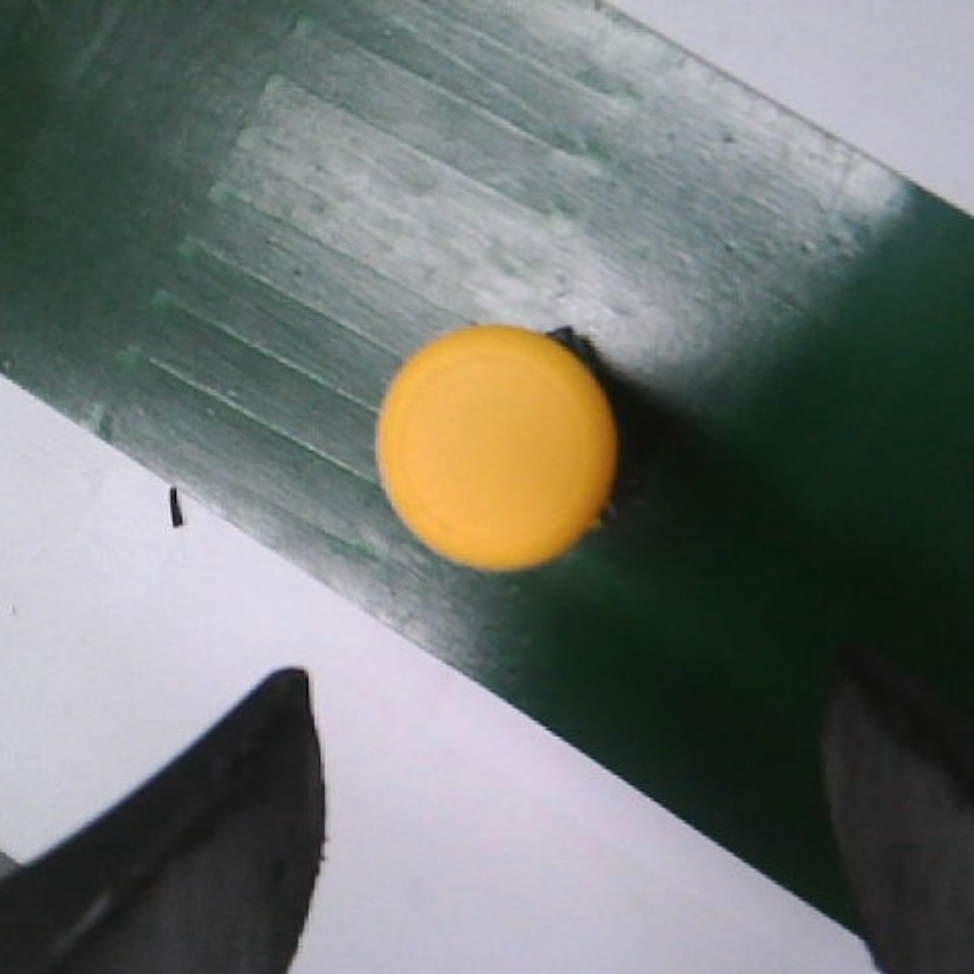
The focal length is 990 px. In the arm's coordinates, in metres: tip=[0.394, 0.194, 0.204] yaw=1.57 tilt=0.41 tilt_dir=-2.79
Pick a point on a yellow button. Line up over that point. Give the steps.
Yellow button: at (498, 435)
Spot straight below the gripper: (647, 611)
Gap right in the image: about -0.015 m
Gap up in the image: about 0.038 m
Image right, in the arm's axes = (cos(yaw), sin(yaw)) = (cos(1.57), sin(1.57)) = (0.001, 1.000)
Image up, in the arm's axes = (-sin(yaw), cos(yaw)) = (-1.000, 0.001)
Move = gap right * image right + gap up * image up = -0.015 * (0.001, 1.000) + 0.038 * (-1.000, 0.001) = (-0.038, -0.015) m
Goal = tip + move = (0.394, 0.194) + (-0.038, -0.015) = (0.356, 0.179) m
Length of the move = sqrt((-0.038)^2 + (-0.015)^2) = 0.041 m
Lined up before the move (within 0.02 m)? 0.041 >= 0.02, so no
